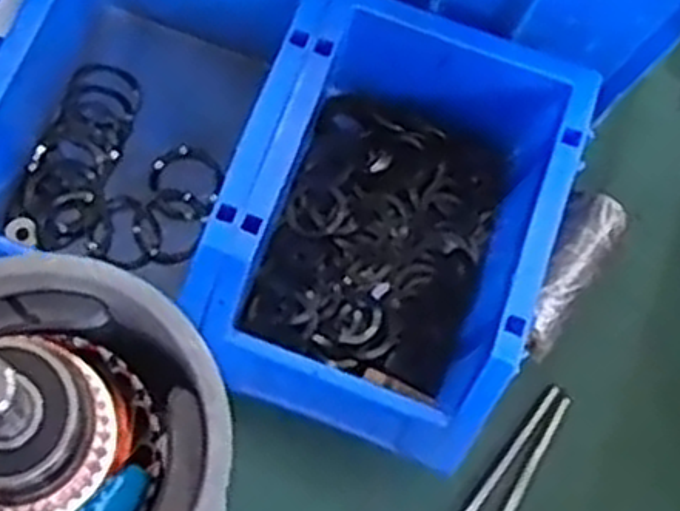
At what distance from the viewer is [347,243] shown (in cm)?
44.3

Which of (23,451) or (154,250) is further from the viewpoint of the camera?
(154,250)

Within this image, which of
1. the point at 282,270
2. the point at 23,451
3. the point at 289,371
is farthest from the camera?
the point at 282,270

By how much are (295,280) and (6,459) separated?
25.6 centimetres

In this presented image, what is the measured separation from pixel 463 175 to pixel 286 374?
0.12 metres

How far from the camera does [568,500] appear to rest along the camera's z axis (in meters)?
0.43

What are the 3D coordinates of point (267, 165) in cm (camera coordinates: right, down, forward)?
(-2.7, -3.3, 38.5)

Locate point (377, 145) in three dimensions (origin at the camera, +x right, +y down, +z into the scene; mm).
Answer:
(14, -46, 446)

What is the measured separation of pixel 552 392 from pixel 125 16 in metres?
0.24

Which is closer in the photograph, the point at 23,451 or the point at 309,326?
the point at 23,451

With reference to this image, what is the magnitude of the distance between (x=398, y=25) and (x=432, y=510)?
186 mm

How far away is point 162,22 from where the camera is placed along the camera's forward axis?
0.47 metres

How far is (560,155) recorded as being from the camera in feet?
1.30

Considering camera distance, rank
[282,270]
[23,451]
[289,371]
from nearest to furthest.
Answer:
1. [23,451]
2. [289,371]
3. [282,270]

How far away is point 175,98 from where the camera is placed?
46.4 cm

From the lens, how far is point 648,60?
1.355ft

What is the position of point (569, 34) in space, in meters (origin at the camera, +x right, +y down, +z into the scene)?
(0.087, -0.085, 0.420)

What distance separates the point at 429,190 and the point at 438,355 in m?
0.07

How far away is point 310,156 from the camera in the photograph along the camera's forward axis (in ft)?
1.49

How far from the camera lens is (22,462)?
0.598 ft

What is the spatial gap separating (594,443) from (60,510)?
278 mm

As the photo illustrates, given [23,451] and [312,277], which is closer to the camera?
[23,451]

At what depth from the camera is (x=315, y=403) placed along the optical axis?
1.312ft
